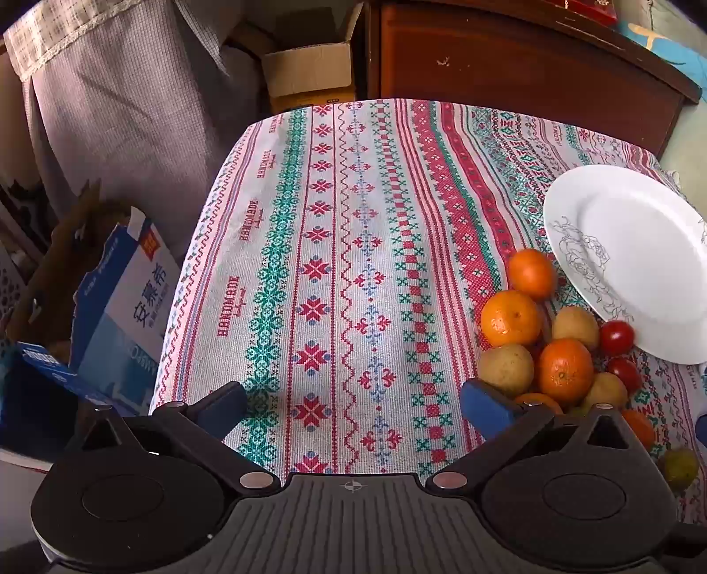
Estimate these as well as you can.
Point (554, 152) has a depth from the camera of 0.278 meters.
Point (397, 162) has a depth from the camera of 0.259 meters.
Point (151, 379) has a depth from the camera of 0.393 meters.
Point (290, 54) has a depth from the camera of 0.349 meters.
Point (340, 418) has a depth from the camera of 0.147 meters.
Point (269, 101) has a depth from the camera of 0.423 meters.
